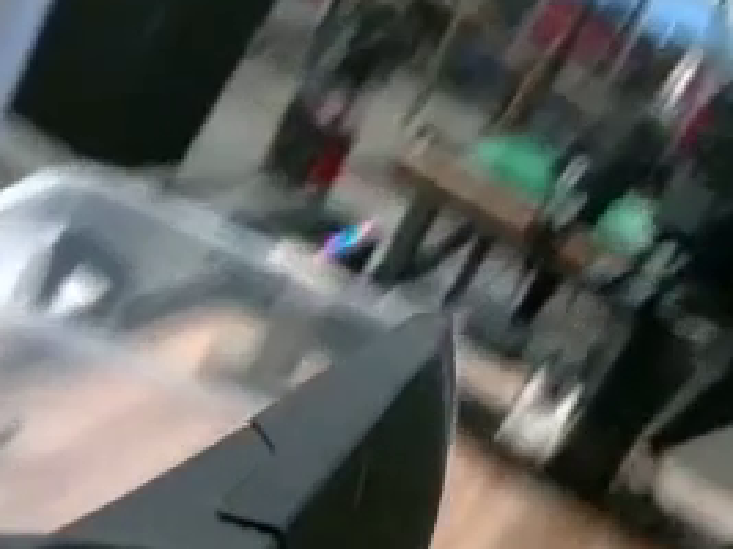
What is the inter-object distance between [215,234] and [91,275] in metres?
0.084

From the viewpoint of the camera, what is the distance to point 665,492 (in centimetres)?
79.9

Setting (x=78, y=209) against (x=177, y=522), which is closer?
(x=177, y=522)

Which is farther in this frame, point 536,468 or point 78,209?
point 536,468

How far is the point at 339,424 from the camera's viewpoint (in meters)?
0.076

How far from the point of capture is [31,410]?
43.3cm

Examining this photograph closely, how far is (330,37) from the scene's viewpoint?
461.2 cm

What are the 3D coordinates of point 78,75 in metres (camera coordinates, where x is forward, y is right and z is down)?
(2.801, -0.817, -0.588)

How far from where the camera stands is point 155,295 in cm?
60.3

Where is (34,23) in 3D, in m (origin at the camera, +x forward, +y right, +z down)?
(2.401, -0.806, -0.632)

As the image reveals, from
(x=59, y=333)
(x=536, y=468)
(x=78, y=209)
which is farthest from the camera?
(x=536, y=468)

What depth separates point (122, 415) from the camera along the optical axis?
426mm

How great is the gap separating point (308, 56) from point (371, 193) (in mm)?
1095

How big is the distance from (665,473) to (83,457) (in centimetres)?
57.2

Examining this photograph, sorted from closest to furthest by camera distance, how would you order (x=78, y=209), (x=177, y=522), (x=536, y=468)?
(x=177, y=522), (x=78, y=209), (x=536, y=468)

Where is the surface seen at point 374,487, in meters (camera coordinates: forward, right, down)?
(0.077, 0.001, 0.018)

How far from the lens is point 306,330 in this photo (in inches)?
23.69

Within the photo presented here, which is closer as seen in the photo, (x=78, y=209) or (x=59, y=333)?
(x=59, y=333)

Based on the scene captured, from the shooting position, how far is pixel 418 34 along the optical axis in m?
4.480

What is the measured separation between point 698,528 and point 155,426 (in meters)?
0.534

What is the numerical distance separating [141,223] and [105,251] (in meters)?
0.031

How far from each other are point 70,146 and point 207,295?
2.440 meters

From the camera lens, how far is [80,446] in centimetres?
44.0
